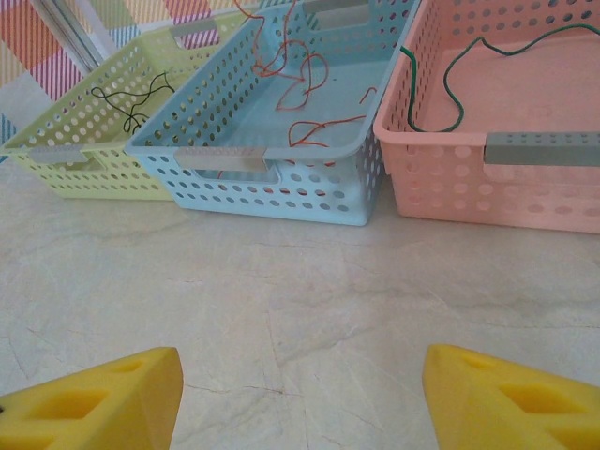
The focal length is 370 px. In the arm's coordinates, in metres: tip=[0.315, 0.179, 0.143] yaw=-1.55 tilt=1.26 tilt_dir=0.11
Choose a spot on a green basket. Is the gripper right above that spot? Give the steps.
Green basket: at (84, 159)
Spot straight below the gripper: below the picture
Gap right in the picture ≈ -0.224 m
Gap up in the picture ≈ 0.249 m
Picture right, in the arm's axes = (cos(yaw), sin(yaw)) = (cos(-1.55), sin(-1.55)) = (0.021, -1.000)
Picture up, in the arm's axes = (-sin(yaw), cos(yaw)) = (1.000, 0.021)
Move = gap right × picture right + gap up × picture up = -0.224 × (0.021, -1.000) + 0.249 × (1.000, 0.021) = (0.244, 0.229) m
Target = tip + move = (0.315, 0.179) + (0.244, 0.229) = (0.559, 0.408) m
Length of the move = √(0.244² + 0.229²) = 0.335 m
Lined up (within 0.02 m)? 0.335 ≥ 0.02, so no
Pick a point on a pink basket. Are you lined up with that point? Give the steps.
Pink basket: at (487, 196)
Spot straight below the gripper: below the picture
Gap right in the picture ≈ 0.099 m
Gap up in the picture ≈ 0.139 m
Picture right, in the arm's axes = (cos(yaw), sin(yaw)) = (cos(-1.55), sin(-1.55)) = (0.021, -1.000)
Picture up, in the arm's axes = (-sin(yaw), cos(yaw)) = (1.000, 0.021)
Move = gap right × picture right + gap up × picture up = 0.099 × (0.021, -1.000) + 0.139 × (1.000, 0.021) = (0.141, -0.096) m
Target = tip + move = (0.315, 0.179) + (0.141, -0.096) = (0.456, 0.083) m
Length of the move = √(0.141² + (-0.096)²) = 0.171 m
Lined up (within 0.02 m)? 0.171 ≥ 0.02, so no
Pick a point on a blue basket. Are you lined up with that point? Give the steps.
Blue basket: at (271, 187)
Spot straight below the gripper: below the picture
Gap right in the picture ≈ -0.044 m
Gap up in the picture ≈ 0.182 m
Picture right, in the arm's axes = (cos(yaw), sin(yaw)) = (cos(-1.55), sin(-1.55)) = (0.021, -1.000)
Picture up, in the arm's axes = (-sin(yaw), cos(yaw)) = (1.000, 0.021)
Move = gap right × picture right + gap up × picture up = -0.044 × (0.021, -1.000) + 0.182 × (1.000, 0.021) = (0.181, 0.048) m
Target = tip + move = (0.315, 0.179) + (0.181, 0.048) = (0.496, 0.227) m
Length of the move = √(0.181² + 0.048²) = 0.187 m
Lined up (within 0.02 m)? 0.187 ≥ 0.02, so no
